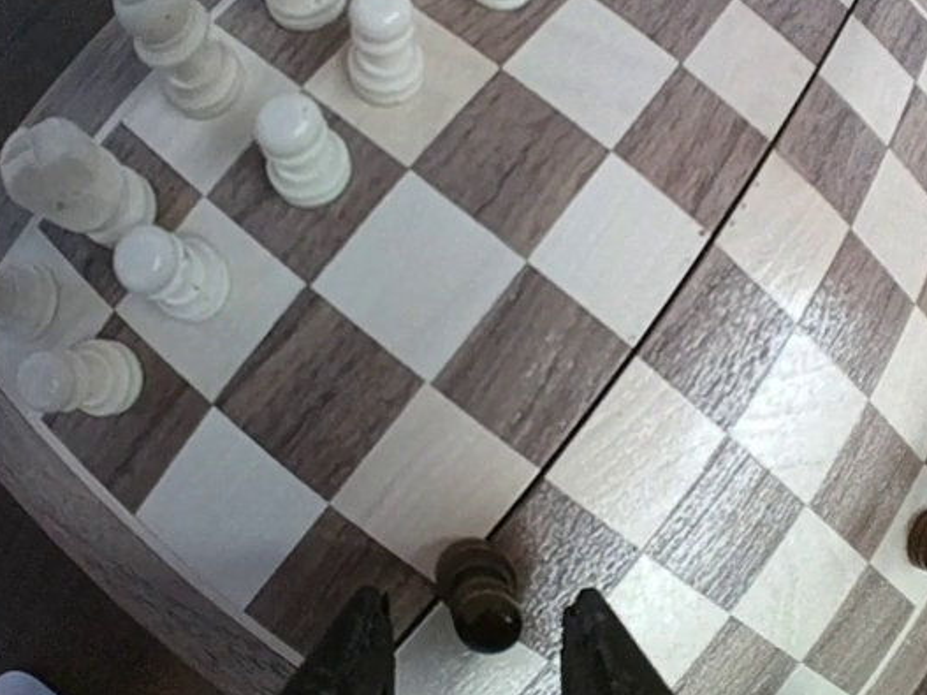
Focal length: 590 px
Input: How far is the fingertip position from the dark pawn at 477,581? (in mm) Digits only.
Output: 8
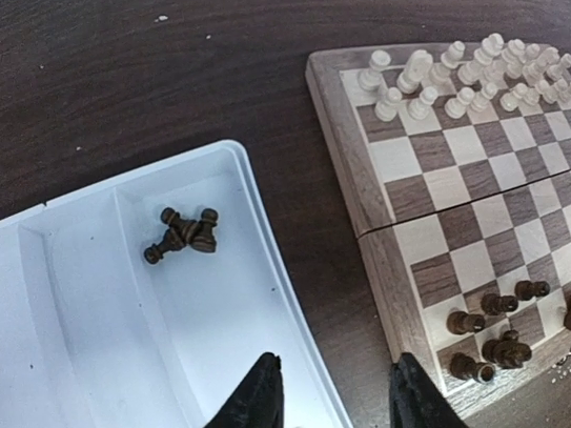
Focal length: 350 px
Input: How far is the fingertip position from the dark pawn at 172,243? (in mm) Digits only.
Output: 149
